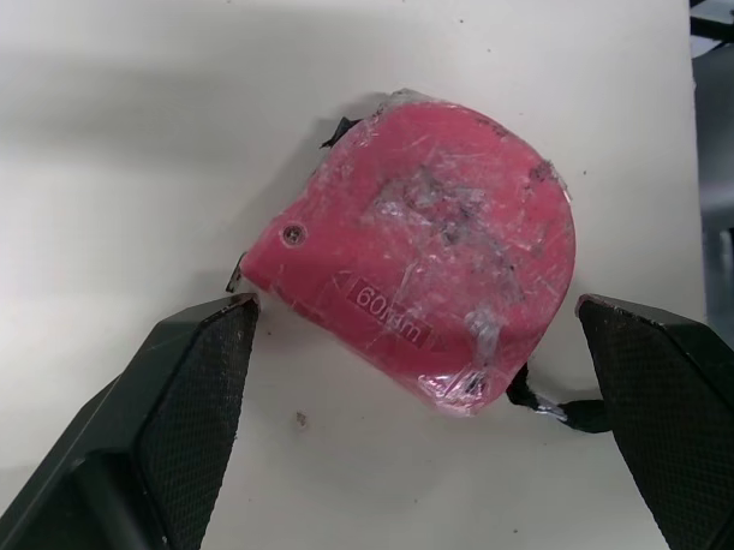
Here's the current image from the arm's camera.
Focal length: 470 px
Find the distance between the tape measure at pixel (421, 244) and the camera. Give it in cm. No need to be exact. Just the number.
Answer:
9
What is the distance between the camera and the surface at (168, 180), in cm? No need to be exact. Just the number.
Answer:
10
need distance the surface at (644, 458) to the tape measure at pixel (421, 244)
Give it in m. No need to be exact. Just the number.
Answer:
0.05
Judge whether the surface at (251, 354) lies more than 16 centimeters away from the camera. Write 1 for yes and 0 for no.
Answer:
0
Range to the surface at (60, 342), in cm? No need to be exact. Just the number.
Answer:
9
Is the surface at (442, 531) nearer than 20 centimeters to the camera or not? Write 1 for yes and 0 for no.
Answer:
1
